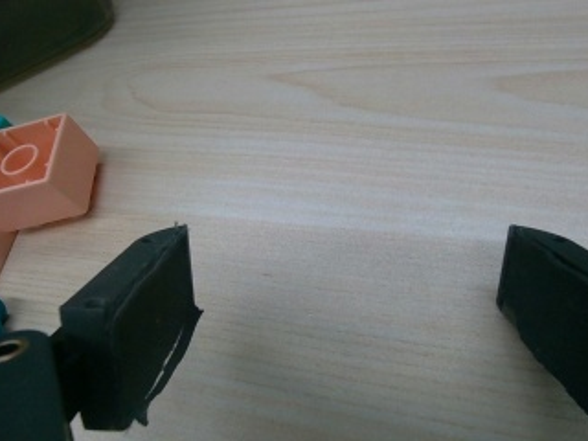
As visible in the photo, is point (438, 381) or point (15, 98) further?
point (15, 98)

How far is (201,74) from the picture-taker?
0.179 meters

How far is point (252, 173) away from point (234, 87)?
5.0 cm

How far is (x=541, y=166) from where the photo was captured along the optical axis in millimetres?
118

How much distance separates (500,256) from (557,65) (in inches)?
3.20

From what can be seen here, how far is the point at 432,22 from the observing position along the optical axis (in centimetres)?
16.4

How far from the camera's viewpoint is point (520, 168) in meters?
0.120

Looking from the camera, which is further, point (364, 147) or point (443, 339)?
point (364, 147)

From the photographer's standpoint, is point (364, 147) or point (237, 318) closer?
point (237, 318)

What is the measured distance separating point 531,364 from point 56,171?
0.148 metres

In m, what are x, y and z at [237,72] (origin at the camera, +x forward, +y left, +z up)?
(0.174, 0.024, 0.064)

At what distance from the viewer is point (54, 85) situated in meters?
0.201

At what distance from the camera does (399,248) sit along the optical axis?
11.5 cm

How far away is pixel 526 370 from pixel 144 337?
3.35 inches

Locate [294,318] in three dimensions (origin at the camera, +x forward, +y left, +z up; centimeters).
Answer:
(11.1, 0.0, -2.7)

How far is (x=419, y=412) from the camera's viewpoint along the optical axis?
0.302ft

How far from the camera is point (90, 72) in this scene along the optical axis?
0.654ft
